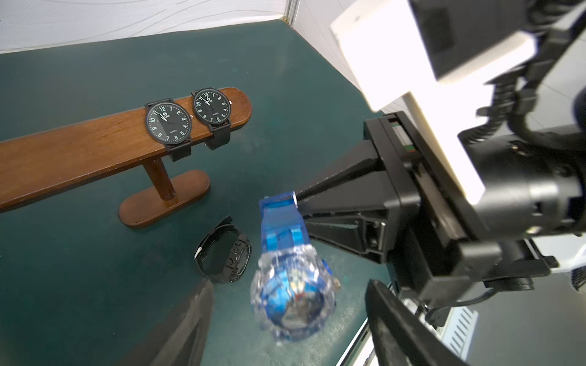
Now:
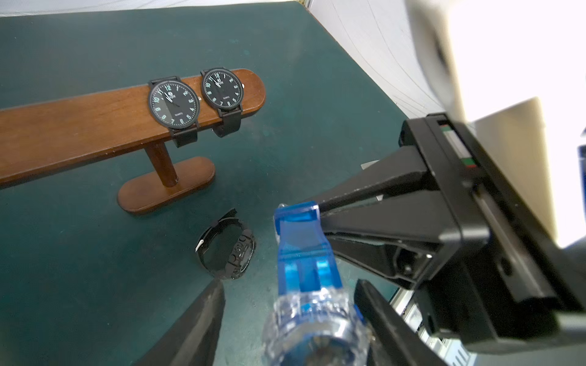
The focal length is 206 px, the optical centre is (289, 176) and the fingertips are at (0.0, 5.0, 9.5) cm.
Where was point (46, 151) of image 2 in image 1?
[56, 172]
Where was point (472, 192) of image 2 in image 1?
[412, 171]
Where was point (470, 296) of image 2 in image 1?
[416, 252]
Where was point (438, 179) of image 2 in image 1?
[385, 162]
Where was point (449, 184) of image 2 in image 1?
[393, 165]
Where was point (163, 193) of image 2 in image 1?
[161, 206]
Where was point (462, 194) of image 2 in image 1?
[403, 171]
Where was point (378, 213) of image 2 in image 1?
[341, 194]
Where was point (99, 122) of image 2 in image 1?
[102, 143]
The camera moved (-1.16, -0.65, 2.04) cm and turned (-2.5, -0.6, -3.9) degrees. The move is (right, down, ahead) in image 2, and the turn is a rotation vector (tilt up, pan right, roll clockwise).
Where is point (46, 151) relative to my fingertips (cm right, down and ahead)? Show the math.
In image 1: (56, 172)
Lens distortion: small
Corrected for the turn = (56, 172) rotated by (2.5, 0.6, 3.9) degrees = (61, 147)
Shift in x = 61 - 46 = 15 px
Pixels from centre = 61 - 289 = -228 px
Depth = (focal length × move right - pixels from centre × move ahead) / shift = (206 × (-1.16) - (-228) × 2.04) / 15 = (-238.96 - (-465.12)) / 15 = 226.16 / 15 = 15.1 cm
Right of the camera ≈ -17.9 cm
Down from the camera ≈ -1.7 cm
From the fingertips = (right, down, depth) - fingertips = (-17.9, -1.7, 15.1) - (0.0, 5.0, 9.5) = (-17.9, -6.7, 5.6) cm
Would the fingertips close on that exact spot? no
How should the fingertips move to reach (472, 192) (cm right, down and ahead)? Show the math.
In image 1: (412, 171)
Lens distortion: small
Corrected for the turn = (412, 171) rotated by (2.5, 0.6, 3.9) degrees = (415, 170)
Shift in x = 415 - 472 = -57 px
Pixels from centre = 415 - 289 = 126 px
Depth = (focal length × move right - pixels from centre × move ahead) / shift = (206 × (-1.16) - 126 × 2.04) / (-57) = (-238.96 - 257.04) / (-57) = -496 / (-57) = 8.7 cm
Right of the camera = (x - centre x) × depth / focal length = (472 - 289) × 8.7 / 206 = 7.7 cm
Down from the camera = (y - centre y) × depth / focal length = (192 - 176) × 8.7 / 206 = 0.7 cm
From the fingertips = (right, down, depth) - fingertips = (7.7, 0.7, 8.7) - (0.0, 5.0, 9.5) = (7.7, -4.3, -0.8) cm
Would the fingertips close on that exact spot? no
